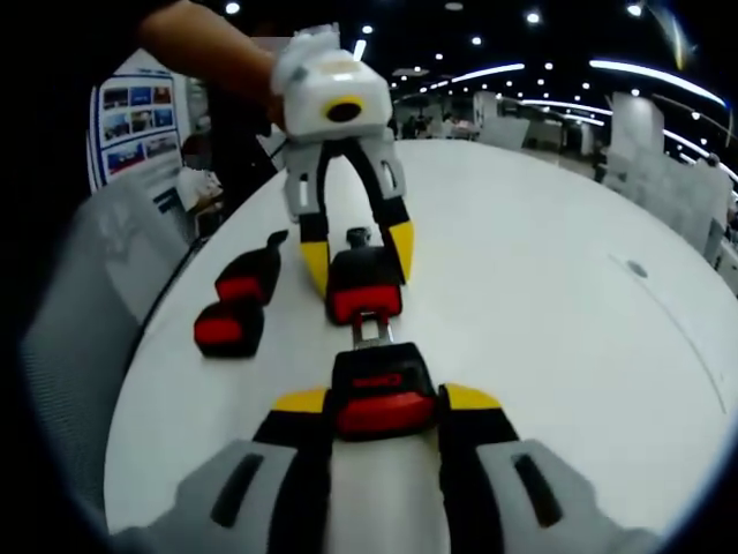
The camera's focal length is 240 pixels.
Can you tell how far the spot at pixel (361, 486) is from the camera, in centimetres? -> I'd estimate 8.7 centimetres.
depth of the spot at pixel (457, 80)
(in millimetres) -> I'd estimate 4045 millimetres.
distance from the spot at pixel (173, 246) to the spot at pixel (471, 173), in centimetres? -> Close to 63.7 centimetres.
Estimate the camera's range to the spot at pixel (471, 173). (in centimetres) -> Its depth is about 52.6 centimetres.
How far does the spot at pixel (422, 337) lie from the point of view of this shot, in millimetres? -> Somewhere near 161 millimetres.
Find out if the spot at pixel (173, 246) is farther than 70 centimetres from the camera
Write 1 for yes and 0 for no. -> 0
